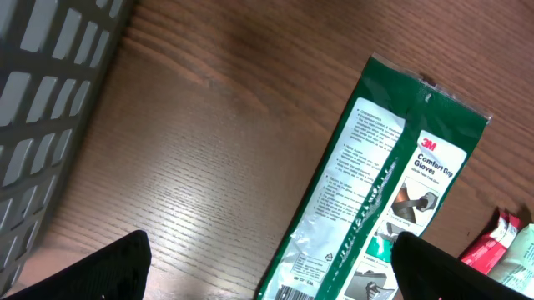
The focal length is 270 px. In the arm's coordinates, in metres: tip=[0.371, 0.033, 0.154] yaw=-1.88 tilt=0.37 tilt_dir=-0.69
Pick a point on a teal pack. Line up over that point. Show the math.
Teal pack: pixel (406, 134)
Going straight down, the gripper lands at: (243, 167)
Error right in the image ≈ 0.153 m
Error up in the image ≈ 0.032 m
Image right, in the arm's axes = (cos(yaw), sin(yaw)) = (cos(-1.88), sin(-1.88)) = (-0.304, -0.953)
Image up, in the arm's axes = (-sin(yaw), cos(yaw)) = (0.953, -0.304)
Move = error right × image right + error up × image up = 0.153 × (-0.304, -0.953) + 0.032 × (0.953, -0.304) = (-0.016, -0.156) m
New position = tip + move = (0.371, 0.033) + (-0.016, -0.156) = (0.355, -0.123) m
Length of the move = √((-0.016)² + (-0.156)²) = 0.157 m
Lined up already (within 0.02 m)? 0.157 ≥ 0.02, so no
